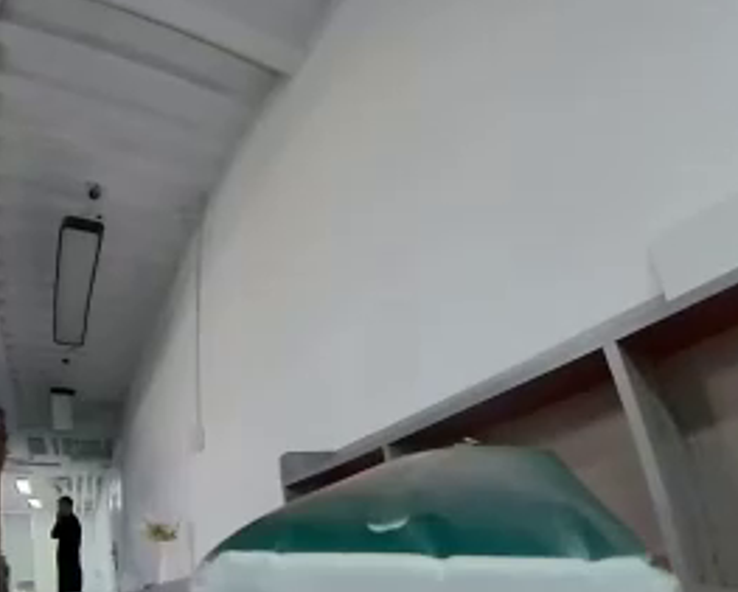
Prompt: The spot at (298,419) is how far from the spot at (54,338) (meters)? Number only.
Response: 2.265

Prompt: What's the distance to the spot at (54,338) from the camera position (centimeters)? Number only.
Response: 238.2

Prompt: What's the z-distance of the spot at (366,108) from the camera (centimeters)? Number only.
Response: 105.1

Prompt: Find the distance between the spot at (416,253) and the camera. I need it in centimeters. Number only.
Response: 75.8

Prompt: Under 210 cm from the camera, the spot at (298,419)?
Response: yes

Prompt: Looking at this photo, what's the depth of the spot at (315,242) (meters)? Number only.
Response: 1.098

